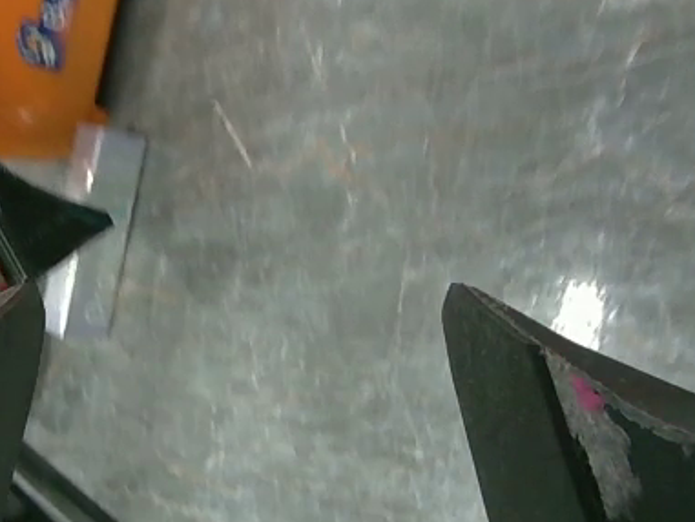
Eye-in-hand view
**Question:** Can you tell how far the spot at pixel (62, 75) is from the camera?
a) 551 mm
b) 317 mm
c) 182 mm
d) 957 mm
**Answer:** a)

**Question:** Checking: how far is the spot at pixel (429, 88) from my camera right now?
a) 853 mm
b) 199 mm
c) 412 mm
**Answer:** c)

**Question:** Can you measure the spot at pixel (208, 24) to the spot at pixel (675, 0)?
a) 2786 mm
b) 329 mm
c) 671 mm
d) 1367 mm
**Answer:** b)

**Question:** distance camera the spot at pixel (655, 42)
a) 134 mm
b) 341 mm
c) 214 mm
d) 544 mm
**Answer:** b)

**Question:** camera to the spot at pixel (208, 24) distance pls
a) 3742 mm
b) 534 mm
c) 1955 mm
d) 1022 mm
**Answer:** b)

